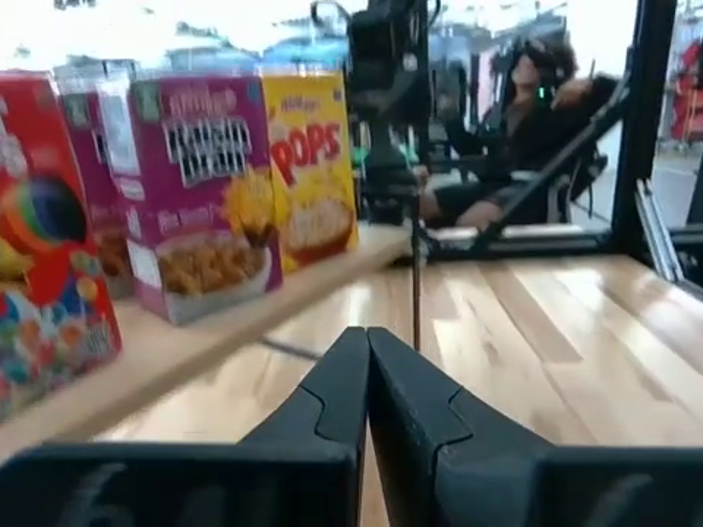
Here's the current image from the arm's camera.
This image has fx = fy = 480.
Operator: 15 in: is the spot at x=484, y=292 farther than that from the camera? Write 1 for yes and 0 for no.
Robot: 1
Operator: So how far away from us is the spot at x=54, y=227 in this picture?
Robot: About 7.1 in
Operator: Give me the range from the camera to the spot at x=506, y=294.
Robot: About 24.7 in
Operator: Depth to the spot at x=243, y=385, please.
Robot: About 17.9 in
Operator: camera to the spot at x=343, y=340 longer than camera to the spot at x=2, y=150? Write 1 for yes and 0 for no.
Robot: 0
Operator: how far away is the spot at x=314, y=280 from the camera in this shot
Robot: About 11.7 in
